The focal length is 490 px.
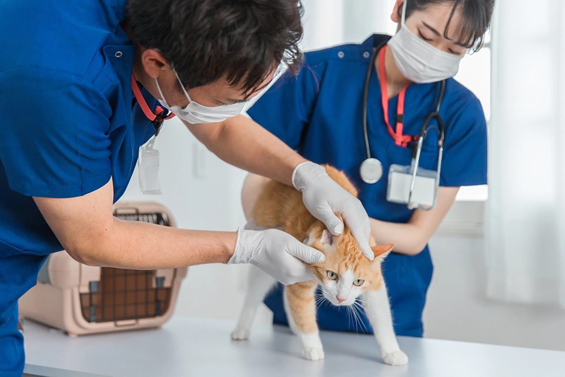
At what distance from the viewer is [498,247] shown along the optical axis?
2.01 m

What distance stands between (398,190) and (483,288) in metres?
1.08

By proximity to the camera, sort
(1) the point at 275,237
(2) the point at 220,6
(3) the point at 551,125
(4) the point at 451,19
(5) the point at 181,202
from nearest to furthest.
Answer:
1. (2) the point at 220,6
2. (1) the point at 275,237
3. (4) the point at 451,19
4. (3) the point at 551,125
5. (5) the point at 181,202

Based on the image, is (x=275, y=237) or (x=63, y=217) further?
(x=275, y=237)

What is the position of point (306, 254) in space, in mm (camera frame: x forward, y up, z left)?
(1006, -137, -50)

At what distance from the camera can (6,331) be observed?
86 cm

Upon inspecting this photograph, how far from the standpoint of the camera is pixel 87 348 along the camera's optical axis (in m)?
1.25

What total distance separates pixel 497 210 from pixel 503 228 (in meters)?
0.08

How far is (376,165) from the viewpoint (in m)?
1.34

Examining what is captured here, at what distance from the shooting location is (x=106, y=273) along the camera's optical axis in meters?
1.46

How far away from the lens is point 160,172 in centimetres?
259

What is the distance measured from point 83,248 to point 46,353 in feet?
1.96

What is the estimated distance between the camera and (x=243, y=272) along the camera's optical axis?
8.72ft

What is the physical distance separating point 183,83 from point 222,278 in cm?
208

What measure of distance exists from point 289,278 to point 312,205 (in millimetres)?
181

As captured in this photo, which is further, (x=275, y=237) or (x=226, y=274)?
(x=226, y=274)

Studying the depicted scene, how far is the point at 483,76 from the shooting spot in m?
2.18

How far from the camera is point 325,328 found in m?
1.41

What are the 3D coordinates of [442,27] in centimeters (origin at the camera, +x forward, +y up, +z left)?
(123, 41, -41)

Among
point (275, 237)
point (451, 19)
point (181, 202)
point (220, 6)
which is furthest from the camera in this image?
point (181, 202)

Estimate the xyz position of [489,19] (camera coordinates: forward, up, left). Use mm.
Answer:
(1243, 432, -529)

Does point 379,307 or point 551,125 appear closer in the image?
point 379,307

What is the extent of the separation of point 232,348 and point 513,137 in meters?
1.43
